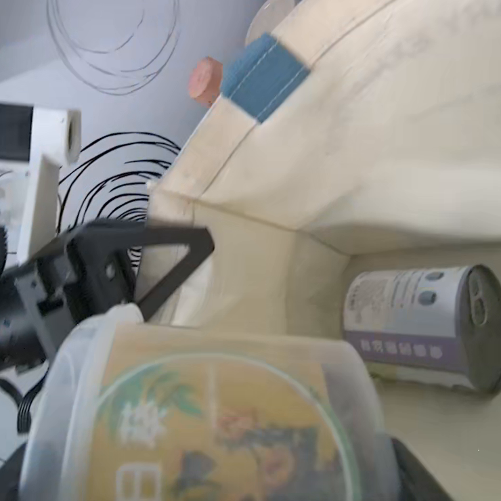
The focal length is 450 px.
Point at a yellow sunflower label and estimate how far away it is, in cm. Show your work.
Location: (220, 500)
Opposite edges: (87, 474), (357, 479)
Apparent size = sqrt((357 - 87)^2 + (479 - 474)^2) = 270 px
Actual size: about 4.1 cm
Distance from the camera = focal length * actual size / apparent size = 450 * 4.1 / 270 = 6.8 cm
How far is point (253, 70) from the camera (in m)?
0.220
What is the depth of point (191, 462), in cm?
6.9
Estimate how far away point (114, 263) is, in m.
0.263
